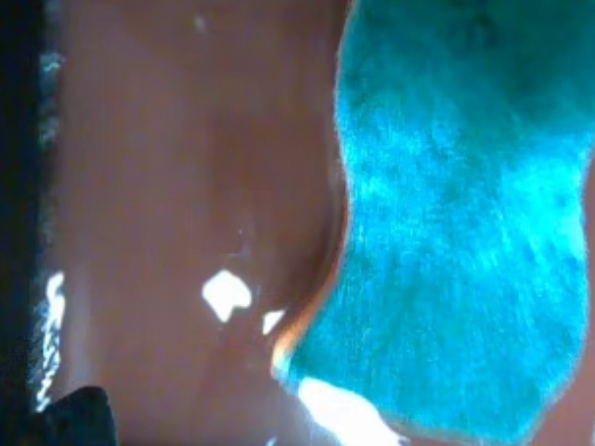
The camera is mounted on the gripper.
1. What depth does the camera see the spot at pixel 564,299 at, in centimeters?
15.2
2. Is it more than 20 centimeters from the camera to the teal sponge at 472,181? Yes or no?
No.
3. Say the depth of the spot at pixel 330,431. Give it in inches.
7.5
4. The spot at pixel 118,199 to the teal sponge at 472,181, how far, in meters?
0.091
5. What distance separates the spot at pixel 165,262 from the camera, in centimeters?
17.7
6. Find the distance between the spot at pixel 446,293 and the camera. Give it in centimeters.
15.2
